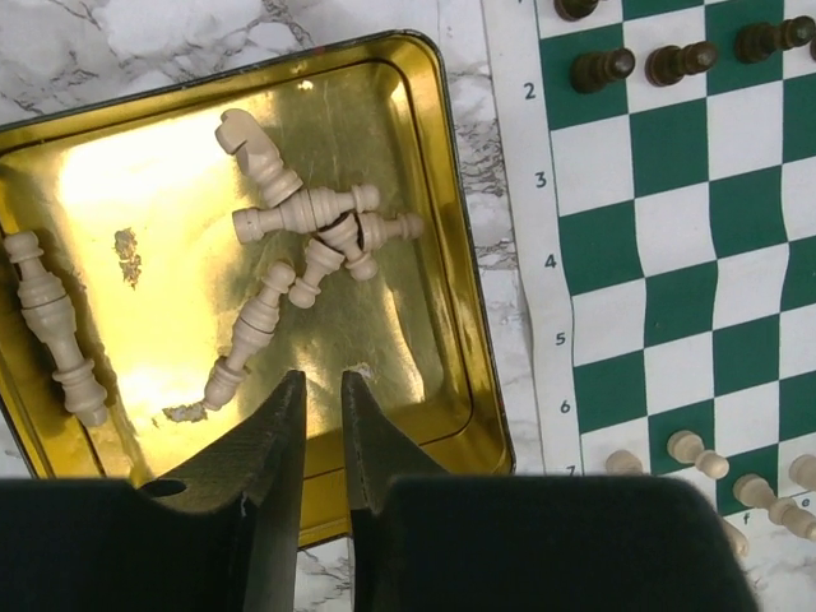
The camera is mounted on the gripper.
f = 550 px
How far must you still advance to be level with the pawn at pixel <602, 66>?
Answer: 0.126 m
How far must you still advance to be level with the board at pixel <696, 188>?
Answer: 0.121 m
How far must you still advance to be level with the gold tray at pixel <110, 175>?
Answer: 0.098 m
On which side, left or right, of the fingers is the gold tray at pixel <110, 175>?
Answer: Left
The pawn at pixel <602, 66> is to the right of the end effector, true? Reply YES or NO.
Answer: YES
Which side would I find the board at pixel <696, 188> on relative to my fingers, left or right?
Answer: Right
